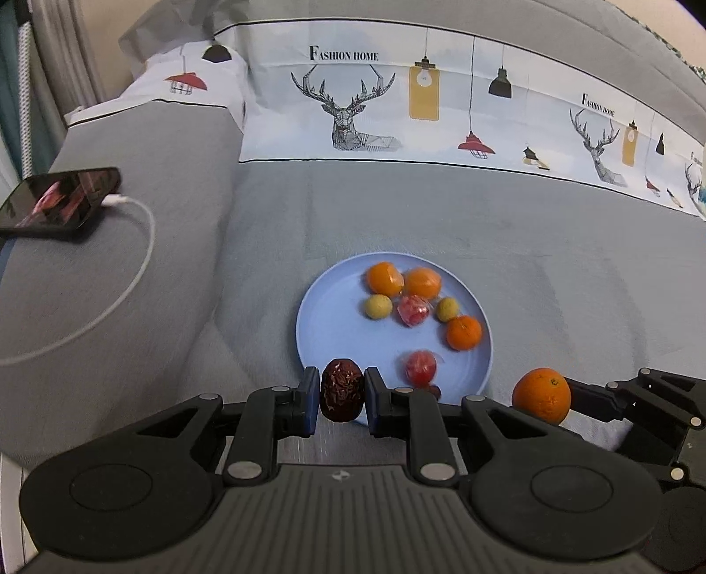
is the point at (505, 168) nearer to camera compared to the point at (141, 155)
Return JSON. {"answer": false}
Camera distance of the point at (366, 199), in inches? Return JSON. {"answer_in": 18}
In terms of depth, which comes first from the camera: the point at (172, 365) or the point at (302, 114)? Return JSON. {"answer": "point at (172, 365)"}
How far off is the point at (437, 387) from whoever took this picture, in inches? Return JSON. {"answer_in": 12}
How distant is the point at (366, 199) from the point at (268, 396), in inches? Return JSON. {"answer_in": 16}
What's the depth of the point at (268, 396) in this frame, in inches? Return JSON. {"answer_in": 4}
